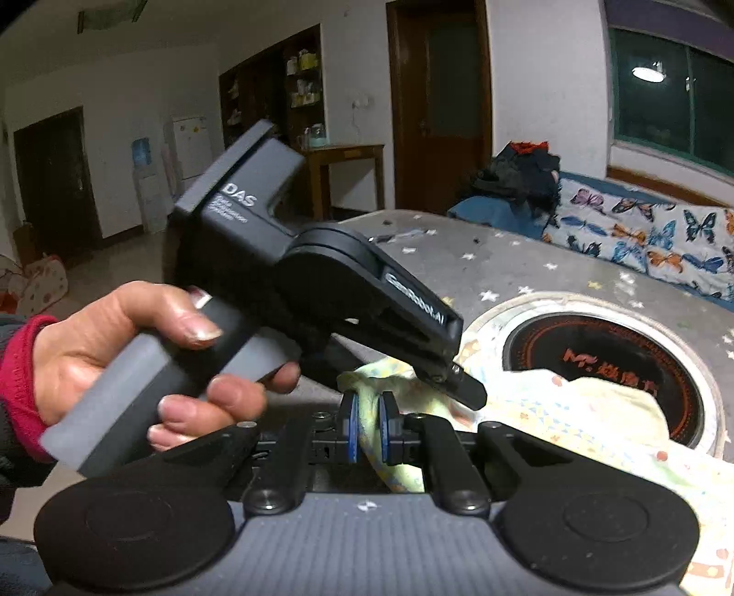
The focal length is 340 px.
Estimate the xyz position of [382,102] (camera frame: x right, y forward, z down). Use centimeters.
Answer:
(12.6, 233.5, -172.9)

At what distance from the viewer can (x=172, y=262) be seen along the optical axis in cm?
12.9

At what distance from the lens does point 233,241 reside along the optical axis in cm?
12.2

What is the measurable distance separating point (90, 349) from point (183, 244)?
0.07 m

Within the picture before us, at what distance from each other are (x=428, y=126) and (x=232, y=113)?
2979 millimetres

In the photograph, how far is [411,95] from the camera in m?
2.19

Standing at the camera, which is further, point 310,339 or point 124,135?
point 124,135

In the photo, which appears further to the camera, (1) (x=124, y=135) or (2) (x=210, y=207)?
(1) (x=124, y=135)

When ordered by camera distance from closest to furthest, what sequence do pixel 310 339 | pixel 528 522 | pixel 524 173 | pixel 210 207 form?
1. pixel 528 522
2. pixel 210 207
3. pixel 310 339
4. pixel 524 173

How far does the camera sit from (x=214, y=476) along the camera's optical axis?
2.38 inches

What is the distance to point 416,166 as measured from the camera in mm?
2441

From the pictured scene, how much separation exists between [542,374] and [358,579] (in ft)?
0.74

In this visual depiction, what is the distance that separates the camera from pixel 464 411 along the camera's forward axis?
20.2cm

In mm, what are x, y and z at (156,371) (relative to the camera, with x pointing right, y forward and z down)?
(-82, 113, 21)

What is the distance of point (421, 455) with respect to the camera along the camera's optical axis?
83 millimetres

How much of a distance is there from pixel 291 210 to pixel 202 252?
12.377 ft

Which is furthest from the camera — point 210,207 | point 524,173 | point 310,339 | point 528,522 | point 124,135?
point 124,135

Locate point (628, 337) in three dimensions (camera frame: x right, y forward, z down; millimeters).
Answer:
(304, 309, 23)

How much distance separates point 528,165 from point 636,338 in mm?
1577

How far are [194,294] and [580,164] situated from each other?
217.3 centimetres

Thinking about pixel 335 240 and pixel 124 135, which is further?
pixel 124 135

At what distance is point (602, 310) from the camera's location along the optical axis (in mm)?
358

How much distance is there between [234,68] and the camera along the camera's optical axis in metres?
3.30
